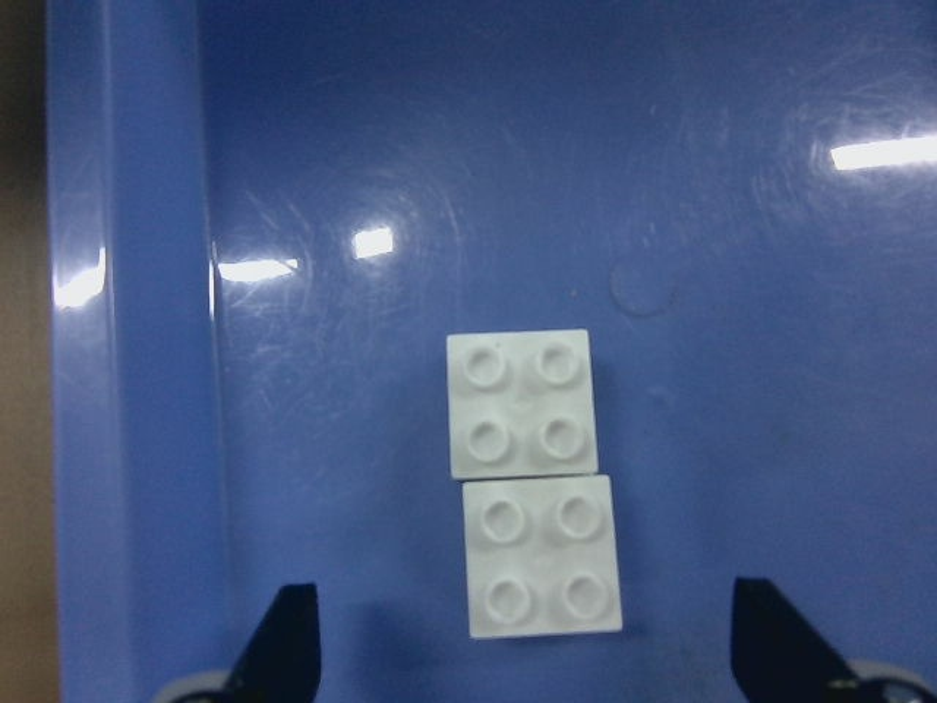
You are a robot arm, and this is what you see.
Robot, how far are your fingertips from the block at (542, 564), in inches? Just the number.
1.0
